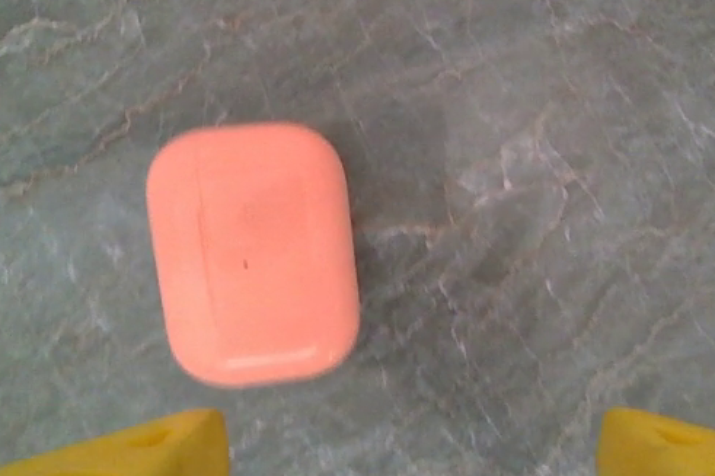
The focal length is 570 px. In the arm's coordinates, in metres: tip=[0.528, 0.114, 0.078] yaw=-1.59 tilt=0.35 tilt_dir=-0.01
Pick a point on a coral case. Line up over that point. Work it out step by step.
Coral case: at (254, 255)
Where the gripper would land: (411, 335)
Error right in the image ≈ -0.034 m
Error up in the image ≈ 0.024 m
Image right, in the arm's axes = (cos(yaw), sin(yaw)) = (cos(-1.59), sin(-1.59)) = (-0.019, -1.000)
Image up, in the arm's axes = (-sin(yaw), cos(yaw)) = (1.000, -0.019)
Move = error right × image right + error up × image up = -0.034 × (-0.019, -1.000) + 0.024 × (1.000, -0.019) = (0.025, 0.034) m
Goal = tip + move = (0.528, 0.114) + (0.025, 0.034) = (0.553, 0.148) m
Distance to move = √(0.025² + 0.034²) = 0.042 m
Lined up before moving (within 0.02 m)? 0.042 ≥ 0.02, so no
